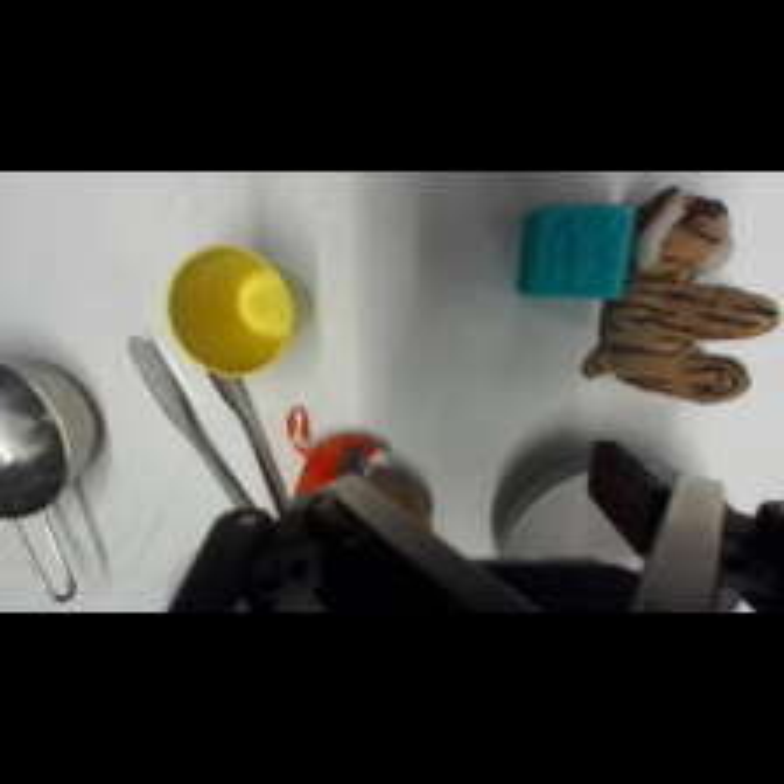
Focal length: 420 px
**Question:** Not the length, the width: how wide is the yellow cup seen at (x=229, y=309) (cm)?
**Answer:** 8.9 centimetres.

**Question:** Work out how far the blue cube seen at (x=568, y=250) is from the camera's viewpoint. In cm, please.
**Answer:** 26.2 centimetres.

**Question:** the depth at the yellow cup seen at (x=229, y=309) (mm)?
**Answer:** 315 millimetres.

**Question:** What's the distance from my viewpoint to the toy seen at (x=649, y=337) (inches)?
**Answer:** 10.6 inches.

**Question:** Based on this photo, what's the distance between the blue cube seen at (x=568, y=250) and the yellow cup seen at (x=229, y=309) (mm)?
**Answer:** 238 millimetres.

